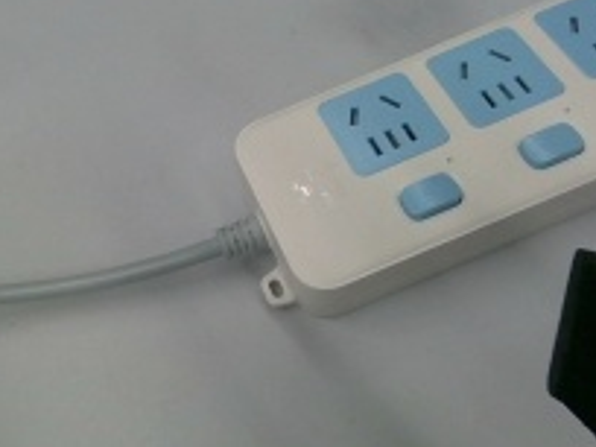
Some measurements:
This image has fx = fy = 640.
power strip (x, y)	(x=509, y=130)
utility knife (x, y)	No utility knife in this image.
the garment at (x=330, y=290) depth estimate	Not found.
